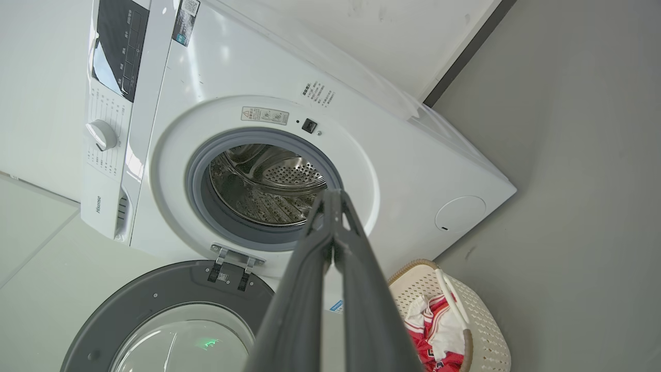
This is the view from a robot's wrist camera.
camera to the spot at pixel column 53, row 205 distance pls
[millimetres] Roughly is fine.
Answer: 1289
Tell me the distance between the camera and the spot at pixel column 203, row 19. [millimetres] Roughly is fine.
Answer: 348
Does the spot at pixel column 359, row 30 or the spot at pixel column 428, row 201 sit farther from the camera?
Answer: spot at pixel column 359, row 30
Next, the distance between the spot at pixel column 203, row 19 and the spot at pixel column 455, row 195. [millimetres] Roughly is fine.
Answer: 541
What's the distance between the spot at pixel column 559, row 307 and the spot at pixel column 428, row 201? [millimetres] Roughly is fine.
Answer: 278
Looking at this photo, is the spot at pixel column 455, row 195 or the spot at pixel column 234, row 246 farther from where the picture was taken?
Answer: spot at pixel column 234, row 246
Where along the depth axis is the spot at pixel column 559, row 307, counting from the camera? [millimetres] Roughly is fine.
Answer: 412
